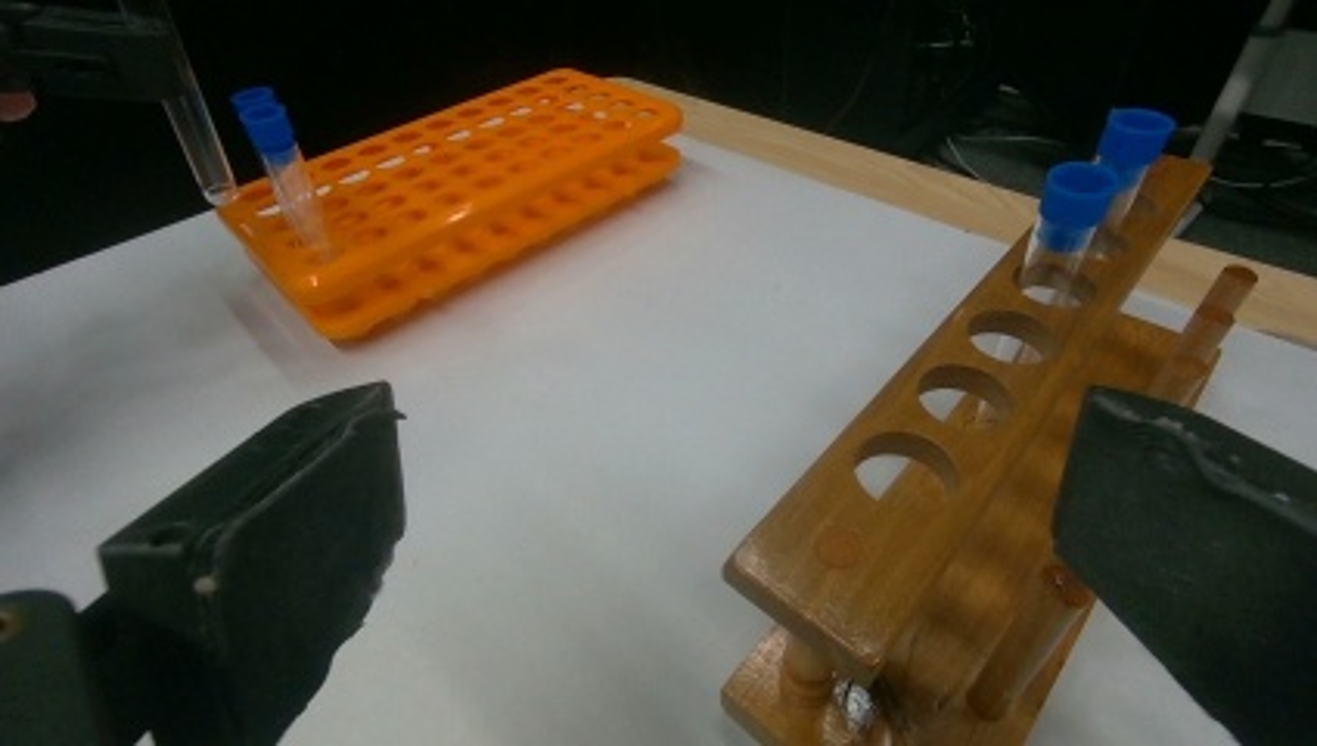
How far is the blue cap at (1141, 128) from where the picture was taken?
8 in
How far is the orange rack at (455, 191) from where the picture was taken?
14 in
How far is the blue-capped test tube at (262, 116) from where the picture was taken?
10 in
